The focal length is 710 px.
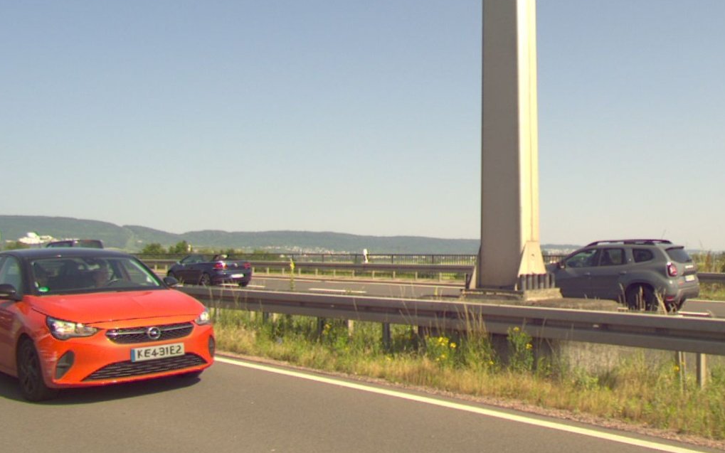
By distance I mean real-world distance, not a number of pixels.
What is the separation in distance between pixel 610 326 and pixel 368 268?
80.1ft

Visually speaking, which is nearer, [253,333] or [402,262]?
[253,333]

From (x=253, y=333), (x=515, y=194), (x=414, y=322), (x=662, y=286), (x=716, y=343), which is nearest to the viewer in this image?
(x=716, y=343)

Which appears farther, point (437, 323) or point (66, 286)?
point (66, 286)

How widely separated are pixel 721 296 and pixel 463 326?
821cm

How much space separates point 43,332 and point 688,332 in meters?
6.81

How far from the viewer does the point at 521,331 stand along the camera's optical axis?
7.10 meters

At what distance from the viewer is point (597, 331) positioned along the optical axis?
648 cm

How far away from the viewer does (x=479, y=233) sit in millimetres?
8135

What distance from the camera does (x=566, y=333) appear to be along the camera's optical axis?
6.67m

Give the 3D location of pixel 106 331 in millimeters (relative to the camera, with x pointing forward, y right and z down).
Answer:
(9033, -2992, 1214)

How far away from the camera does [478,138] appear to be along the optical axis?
817 centimetres

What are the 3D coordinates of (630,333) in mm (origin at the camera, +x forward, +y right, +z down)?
(6263, 2465, 967)

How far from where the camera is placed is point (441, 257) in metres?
29.1

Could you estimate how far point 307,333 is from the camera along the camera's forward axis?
1031 centimetres

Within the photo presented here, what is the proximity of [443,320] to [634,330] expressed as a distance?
7.55 feet

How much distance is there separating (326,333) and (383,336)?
3.38 feet

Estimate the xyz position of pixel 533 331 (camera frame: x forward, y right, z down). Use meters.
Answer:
(6.92, 1.72, 1.02)

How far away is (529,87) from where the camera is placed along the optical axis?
781 centimetres

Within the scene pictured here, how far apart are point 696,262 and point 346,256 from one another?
2115 cm

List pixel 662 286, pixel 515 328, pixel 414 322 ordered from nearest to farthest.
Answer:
1. pixel 515 328
2. pixel 414 322
3. pixel 662 286

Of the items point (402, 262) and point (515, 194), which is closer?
point (515, 194)

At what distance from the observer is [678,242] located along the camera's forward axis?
46.9 feet
